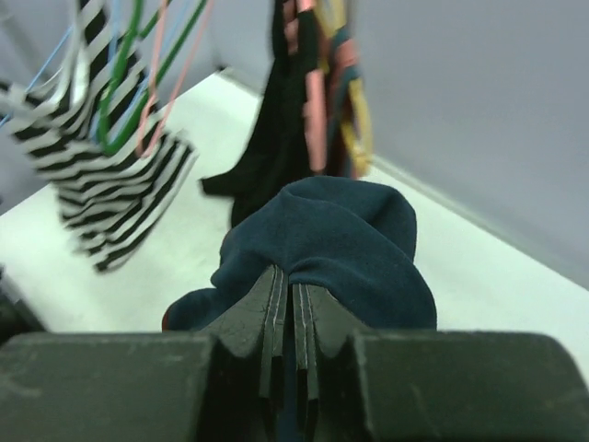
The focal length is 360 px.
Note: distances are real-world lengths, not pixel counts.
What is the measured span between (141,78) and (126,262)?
370 millimetres

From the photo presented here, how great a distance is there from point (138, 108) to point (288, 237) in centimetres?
69.5

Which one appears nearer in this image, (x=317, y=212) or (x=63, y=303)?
(x=317, y=212)

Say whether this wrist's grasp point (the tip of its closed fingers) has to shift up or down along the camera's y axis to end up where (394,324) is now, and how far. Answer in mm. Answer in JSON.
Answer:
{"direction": "down", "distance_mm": 20}

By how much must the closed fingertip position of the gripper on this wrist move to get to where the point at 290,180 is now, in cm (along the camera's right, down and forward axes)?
(-0.1, -7.9, 41.4)

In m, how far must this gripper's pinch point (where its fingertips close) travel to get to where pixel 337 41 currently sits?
0.317

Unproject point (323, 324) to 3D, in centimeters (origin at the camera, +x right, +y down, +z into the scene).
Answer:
(0.7, 2.4, 8.2)

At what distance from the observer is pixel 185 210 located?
0.778 meters

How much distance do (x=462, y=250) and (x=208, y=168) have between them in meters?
0.576

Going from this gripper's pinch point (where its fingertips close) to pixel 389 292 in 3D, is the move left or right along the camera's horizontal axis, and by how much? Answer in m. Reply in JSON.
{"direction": "right", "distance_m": 0.039}

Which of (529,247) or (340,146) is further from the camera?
(529,247)

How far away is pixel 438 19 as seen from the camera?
1.963 feet

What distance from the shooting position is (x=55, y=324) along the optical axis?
2.129 feet

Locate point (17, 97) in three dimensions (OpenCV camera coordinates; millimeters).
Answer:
(-374, -167, 487)

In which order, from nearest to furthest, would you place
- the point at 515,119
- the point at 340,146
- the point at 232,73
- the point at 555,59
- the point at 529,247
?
the point at 340,146 < the point at 555,59 < the point at 515,119 < the point at 529,247 < the point at 232,73

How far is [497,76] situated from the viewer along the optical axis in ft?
1.931

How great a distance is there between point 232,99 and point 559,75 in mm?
715

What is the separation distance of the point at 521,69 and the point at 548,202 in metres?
0.256

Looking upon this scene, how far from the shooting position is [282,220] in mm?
141

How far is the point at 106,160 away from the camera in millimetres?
654

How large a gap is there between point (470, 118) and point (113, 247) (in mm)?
725

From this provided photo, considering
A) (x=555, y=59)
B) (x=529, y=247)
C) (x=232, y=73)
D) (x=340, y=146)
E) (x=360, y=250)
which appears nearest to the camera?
(x=360, y=250)

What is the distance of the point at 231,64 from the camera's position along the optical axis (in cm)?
103.9

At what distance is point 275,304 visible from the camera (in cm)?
9.8

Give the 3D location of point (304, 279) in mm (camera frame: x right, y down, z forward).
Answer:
(4, 20, 119)

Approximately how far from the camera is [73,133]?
1.986 feet

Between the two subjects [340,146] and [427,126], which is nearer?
[340,146]
